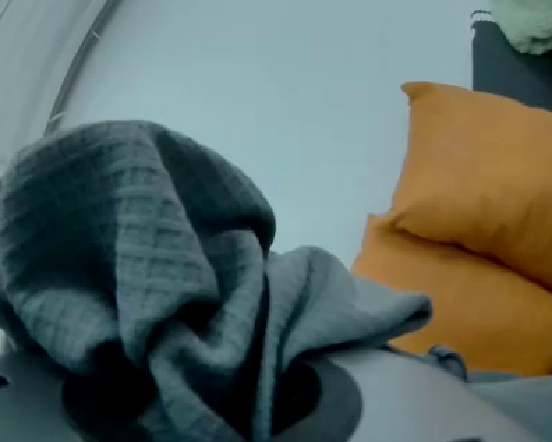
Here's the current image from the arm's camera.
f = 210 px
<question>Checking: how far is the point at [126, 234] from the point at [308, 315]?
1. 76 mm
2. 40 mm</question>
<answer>1</answer>
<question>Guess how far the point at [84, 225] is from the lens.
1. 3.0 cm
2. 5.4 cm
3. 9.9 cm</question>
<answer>2</answer>
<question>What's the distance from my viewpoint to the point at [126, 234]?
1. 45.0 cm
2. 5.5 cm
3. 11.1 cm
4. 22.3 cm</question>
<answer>2</answer>
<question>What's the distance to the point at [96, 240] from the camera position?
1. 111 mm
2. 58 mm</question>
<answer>2</answer>
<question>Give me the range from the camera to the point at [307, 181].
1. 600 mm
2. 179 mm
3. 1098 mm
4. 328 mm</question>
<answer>1</answer>
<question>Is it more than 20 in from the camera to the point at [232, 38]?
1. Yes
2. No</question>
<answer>1</answer>
